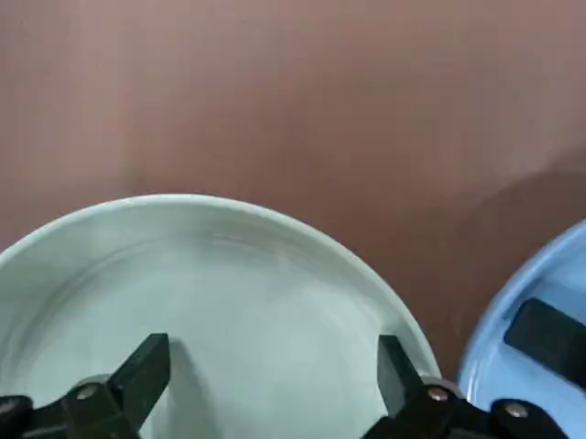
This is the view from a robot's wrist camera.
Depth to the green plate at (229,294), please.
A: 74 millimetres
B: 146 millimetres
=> B: 146 millimetres
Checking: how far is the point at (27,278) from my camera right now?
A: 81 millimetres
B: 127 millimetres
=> B: 127 millimetres
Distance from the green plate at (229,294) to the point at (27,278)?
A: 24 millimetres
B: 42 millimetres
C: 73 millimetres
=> C: 73 millimetres
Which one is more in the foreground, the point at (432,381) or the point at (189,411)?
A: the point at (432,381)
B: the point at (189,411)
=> A: the point at (432,381)
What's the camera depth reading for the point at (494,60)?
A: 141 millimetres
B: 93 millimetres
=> A: 141 millimetres
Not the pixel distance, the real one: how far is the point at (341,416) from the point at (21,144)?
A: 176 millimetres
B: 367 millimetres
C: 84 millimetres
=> A: 176 millimetres
